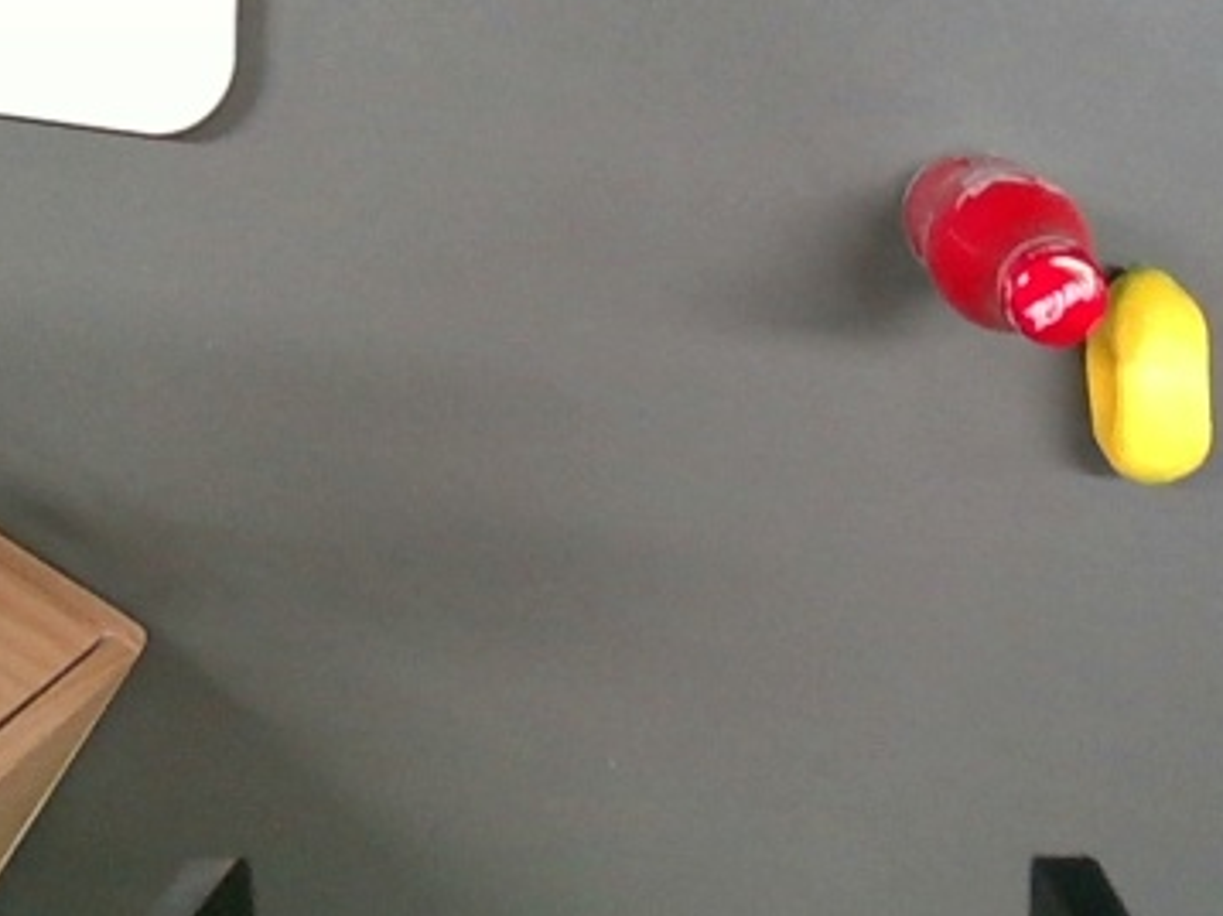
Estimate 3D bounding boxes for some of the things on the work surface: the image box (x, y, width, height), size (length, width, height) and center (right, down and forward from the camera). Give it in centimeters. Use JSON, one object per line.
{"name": "red bottle", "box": [902, 154, 208, 195], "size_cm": [4.5, 4.0, 18.0], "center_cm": [12.1, -7.9, 43.0]}

